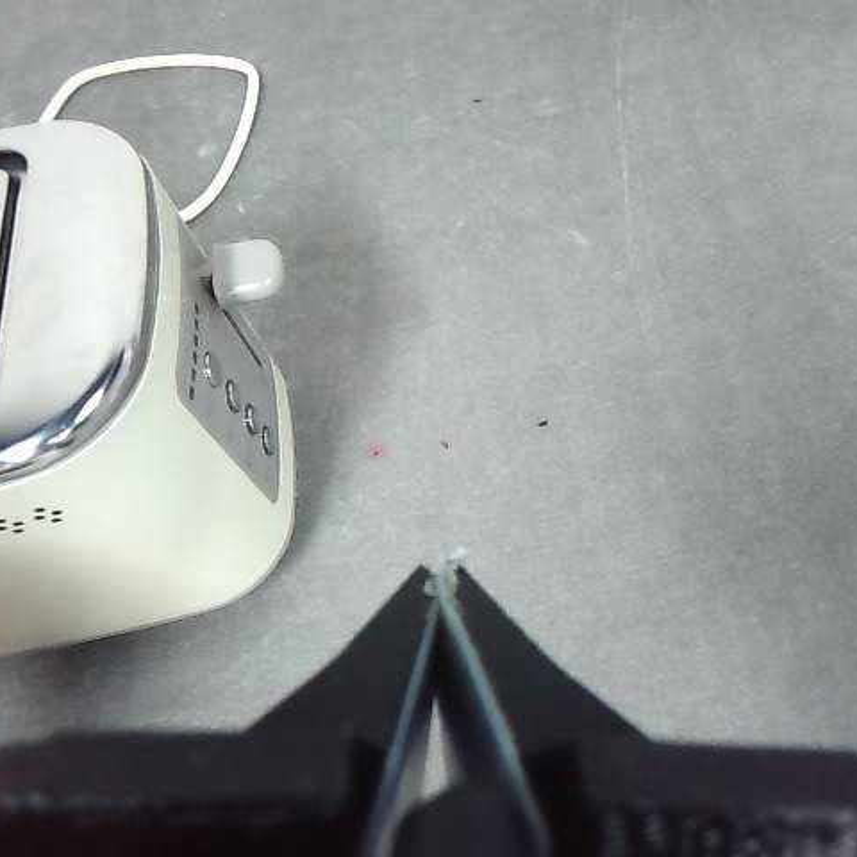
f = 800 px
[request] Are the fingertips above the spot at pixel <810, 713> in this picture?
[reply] yes
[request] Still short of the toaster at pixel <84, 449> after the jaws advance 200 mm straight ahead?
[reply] no
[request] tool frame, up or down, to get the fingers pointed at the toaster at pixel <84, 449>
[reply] down
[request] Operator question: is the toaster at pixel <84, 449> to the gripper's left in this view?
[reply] yes
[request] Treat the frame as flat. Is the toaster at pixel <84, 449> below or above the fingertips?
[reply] above
